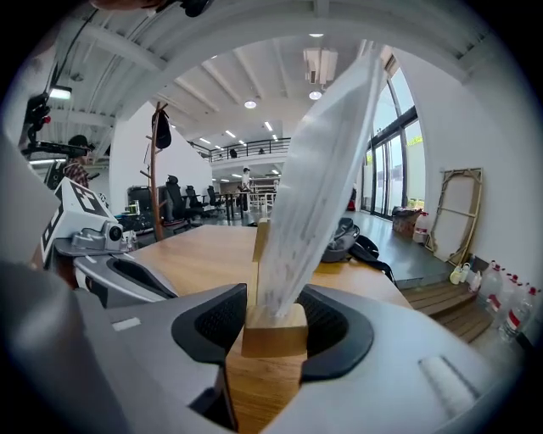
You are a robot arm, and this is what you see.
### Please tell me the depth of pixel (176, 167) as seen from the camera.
Around 3155 millimeters.

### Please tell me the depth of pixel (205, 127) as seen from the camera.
Around 4653 millimeters.

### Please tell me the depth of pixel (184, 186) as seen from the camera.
Around 3472 millimeters.

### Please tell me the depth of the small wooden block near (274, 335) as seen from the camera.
Around 71 millimeters.

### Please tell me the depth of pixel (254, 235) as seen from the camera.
Around 651 millimeters.

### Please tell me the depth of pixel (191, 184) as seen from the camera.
Around 3763 millimeters.

